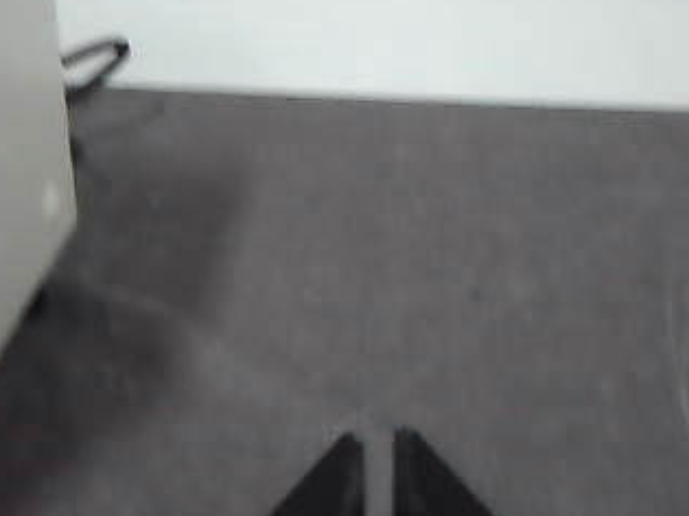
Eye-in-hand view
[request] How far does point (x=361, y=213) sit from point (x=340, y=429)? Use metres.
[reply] Taking depth into account, point (x=340, y=429) and point (x=361, y=213) are 0.193 m apart.
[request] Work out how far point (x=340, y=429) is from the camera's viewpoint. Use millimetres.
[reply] Measured from the camera, point (x=340, y=429) is 379 mm away.
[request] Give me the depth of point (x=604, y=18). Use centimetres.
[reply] From the lens, point (x=604, y=18) is about 68.8 cm away.
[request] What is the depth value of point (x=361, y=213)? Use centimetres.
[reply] Point (x=361, y=213) is at a depth of 54.9 cm.
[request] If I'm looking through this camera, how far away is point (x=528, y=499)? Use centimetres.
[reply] From where the picture was taken, point (x=528, y=499) is about 34.8 cm away.
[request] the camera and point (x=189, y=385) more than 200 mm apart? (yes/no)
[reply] yes
